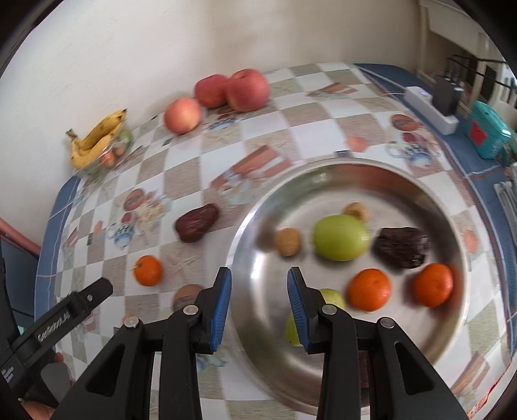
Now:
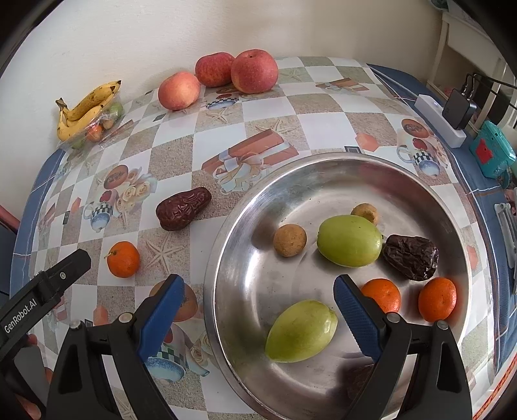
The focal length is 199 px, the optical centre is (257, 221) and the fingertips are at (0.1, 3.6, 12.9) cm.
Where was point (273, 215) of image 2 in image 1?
[273, 221]
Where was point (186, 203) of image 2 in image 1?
[199, 218]
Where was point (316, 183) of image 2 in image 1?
[310, 189]
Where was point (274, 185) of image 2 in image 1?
[272, 195]
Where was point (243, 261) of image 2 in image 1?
[250, 263]
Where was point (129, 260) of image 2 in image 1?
[153, 271]
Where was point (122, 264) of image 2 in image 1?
[148, 274]
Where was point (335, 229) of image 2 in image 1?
[324, 229]
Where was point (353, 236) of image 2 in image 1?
[340, 233]
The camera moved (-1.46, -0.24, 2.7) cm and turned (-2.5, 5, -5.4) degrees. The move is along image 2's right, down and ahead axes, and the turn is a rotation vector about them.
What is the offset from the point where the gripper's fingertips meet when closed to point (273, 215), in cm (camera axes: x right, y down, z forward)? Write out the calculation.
In image 1: (273, 221)
Lens distortion: small
Corrected for the turn = (273, 221) rotated by (2.5, -5, 5.4) degrees = (256, 213)
Parallax in x = 256 - 273 = -17 px
Pixels from centre = 256 - 257 = -1 px
Depth = (focal length × move right - pixels from centre × move ahead) / parallax = (199 × (-1.46) - (-1) × 2.7) / (-17) = (-290.54 - (-2.7)) / (-17) = -287.84 / (-17) = 16.9 cm
Right of the camera = (x - centre x) × depth / focal length = (273 - 257) × 16.9 / 199 = 1.4 cm
Down from the camera = (y - centre y) × depth / focal length = (215 - 221) × 16.9 / 199 = -0.5 cm
From the fingertips = (right, down, depth) - fingertips = (1.4, -0.5, 16.9) - (0.1, 3.6, 12.9) = (1.3, -4.1, 4.0) cm
Between the fingers? no
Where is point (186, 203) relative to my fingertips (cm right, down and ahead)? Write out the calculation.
In image 1: (199, 218)
Lens distortion: small
Corrected for the turn = (199, 218) rotated by (2.5, -5, 5.4) degrees = (180, 203)
Parallax in x = 180 - 186 = -6 px, too small to triangulate
Estimated depth ≈ 17.0 cm
Right of the camera ≈ -6.4 cm
Down from the camera ≈ -1.7 cm
From the fingertips = (right, down, depth) - fingertips = (-6.4, -1.7, 17.0) - (0.1, 3.6, 12.9) = (-6.5, -5.3, 4.1) cm
Between the fingers? no
